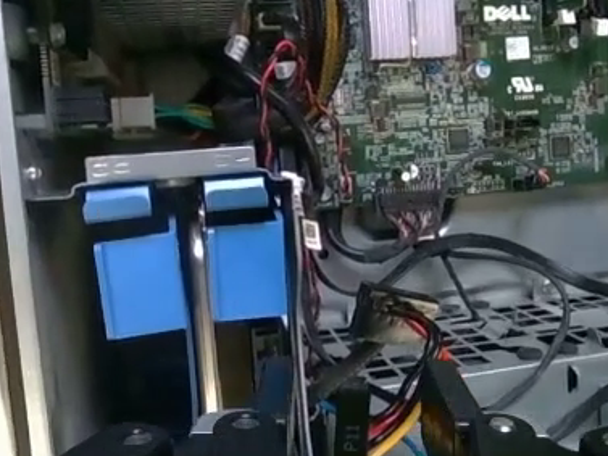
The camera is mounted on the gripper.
**Question:** Estimate, in the real 3D scene, the distance from point [378, 39] to point [460, 31].
**Answer:** roughly 47 millimetres

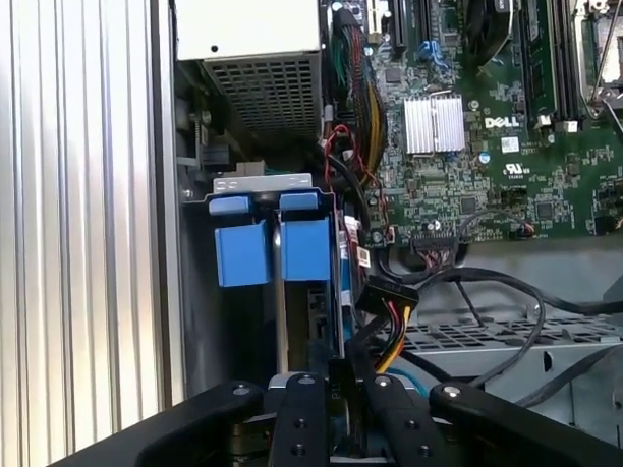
**Question:** Estimate, in the real 3D scene, the distance from point [484, 272] to point [616, 241].
**Answer:** roughly 114 millimetres

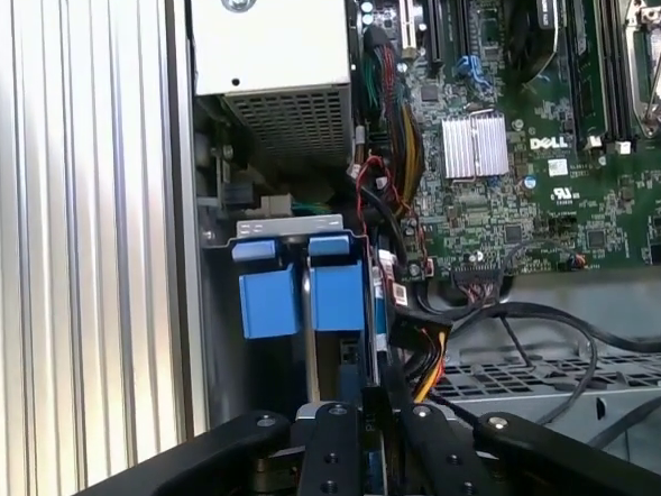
**Question:** Estimate, in the real 3D scene, the distance from point [223, 250] to point [204, 456].
**Answer:** roughly 105 millimetres

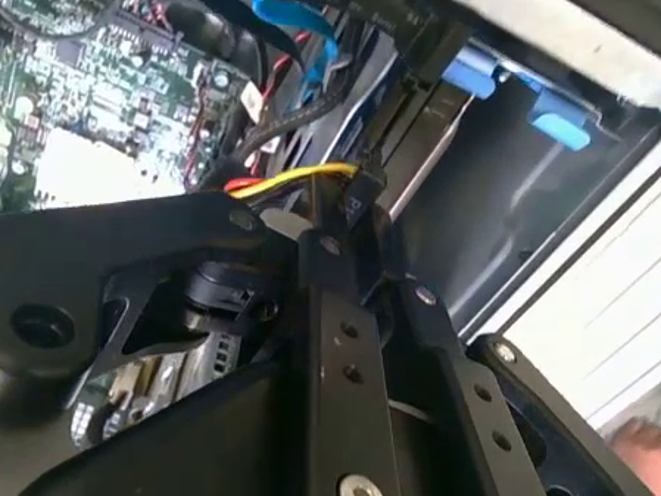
**Question:** Estimate, in the real 3D scene, the distance from point [527, 348] to point [396, 187].
**Answer:** roughly 314 millimetres

